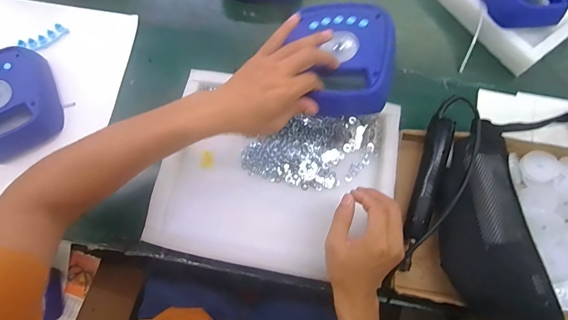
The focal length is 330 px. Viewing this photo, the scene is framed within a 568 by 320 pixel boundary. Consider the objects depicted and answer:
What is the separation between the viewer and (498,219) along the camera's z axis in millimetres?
511

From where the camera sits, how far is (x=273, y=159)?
1.765 ft

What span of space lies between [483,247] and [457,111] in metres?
0.221

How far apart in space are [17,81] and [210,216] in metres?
0.391

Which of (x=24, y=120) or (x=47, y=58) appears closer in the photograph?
(x=24, y=120)

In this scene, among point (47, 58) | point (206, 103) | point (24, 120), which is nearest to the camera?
point (206, 103)

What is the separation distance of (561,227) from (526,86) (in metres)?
0.254

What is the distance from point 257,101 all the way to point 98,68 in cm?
37.2

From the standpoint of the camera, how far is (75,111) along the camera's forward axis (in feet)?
1.846

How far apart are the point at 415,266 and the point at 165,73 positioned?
0.537 metres

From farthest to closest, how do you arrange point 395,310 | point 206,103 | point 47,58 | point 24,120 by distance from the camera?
point 395,310 > point 47,58 > point 24,120 > point 206,103

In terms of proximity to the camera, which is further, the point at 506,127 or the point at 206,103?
the point at 506,127

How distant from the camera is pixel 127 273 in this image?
88.9cm

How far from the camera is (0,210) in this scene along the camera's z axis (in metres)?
0.351

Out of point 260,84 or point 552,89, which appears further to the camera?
point 552,89

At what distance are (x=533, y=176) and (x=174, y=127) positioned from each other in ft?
1.830

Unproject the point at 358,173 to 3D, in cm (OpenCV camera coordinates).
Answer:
(11.9, 2.2, 54.2)

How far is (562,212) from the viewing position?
526 millimetres

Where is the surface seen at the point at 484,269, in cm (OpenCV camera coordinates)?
(28.9, 15.9, 48.9)

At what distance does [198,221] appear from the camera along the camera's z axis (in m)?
0.504

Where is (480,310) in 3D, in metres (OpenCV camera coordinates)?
(0.279, 0.215, 0.480)

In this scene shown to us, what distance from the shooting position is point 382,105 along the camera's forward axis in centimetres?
47.0

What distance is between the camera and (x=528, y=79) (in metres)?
0.625
